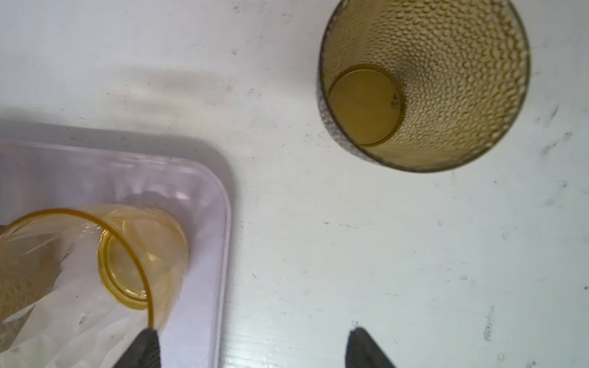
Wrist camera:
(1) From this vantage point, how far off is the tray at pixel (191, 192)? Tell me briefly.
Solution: 22.2 centimetres or so.
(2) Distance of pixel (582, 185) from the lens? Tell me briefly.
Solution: Roughly 23.4 centimetres.
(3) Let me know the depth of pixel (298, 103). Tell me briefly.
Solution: Approximately 22.4 centimetres.
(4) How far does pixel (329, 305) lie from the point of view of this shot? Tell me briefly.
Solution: Maybe 23.3 centimetres.
